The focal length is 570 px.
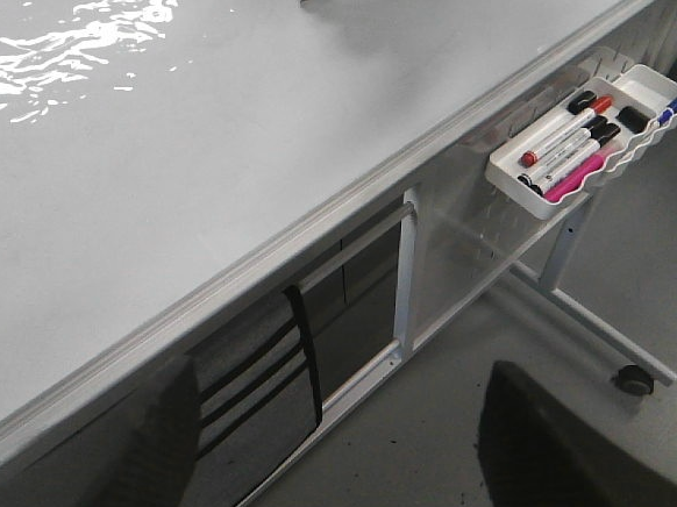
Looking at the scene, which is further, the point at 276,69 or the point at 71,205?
the point at 276,69

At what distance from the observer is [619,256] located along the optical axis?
1.342 meters

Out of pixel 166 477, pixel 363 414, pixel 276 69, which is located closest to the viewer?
pixel 166 477

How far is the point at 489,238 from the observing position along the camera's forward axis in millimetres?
735

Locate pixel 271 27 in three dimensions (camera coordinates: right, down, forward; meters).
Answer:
(-0.038, -0.130, 0.327)

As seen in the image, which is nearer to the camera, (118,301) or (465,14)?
(118,301)

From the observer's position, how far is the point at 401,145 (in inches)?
15.55

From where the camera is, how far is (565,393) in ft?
3.794

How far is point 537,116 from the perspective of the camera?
608mm

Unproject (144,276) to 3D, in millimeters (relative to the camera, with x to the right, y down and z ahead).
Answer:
(-106, 12, 315)

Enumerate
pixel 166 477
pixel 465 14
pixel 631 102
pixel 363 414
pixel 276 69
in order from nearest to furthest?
pixel 166 477 < pixel 276 69 < pixel 465 14 < pixel 631 102 < pixel 363 414

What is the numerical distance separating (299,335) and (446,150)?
0.203m

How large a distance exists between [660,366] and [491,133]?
0.794 meters

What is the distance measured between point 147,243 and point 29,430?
0.109 metres

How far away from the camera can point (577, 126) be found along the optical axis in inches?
24.18

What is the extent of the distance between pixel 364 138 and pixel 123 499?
32.1 cm

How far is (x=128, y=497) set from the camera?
0.263ft

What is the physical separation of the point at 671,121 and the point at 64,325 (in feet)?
2.226

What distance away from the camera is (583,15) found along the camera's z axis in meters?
0.471

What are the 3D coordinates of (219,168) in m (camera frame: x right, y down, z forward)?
(-0.068, -0.049, 0.326)

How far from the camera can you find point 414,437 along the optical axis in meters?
1.113

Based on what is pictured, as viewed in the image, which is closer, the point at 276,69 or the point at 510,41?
the point at 276,69

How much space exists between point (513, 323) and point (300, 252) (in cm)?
98.8
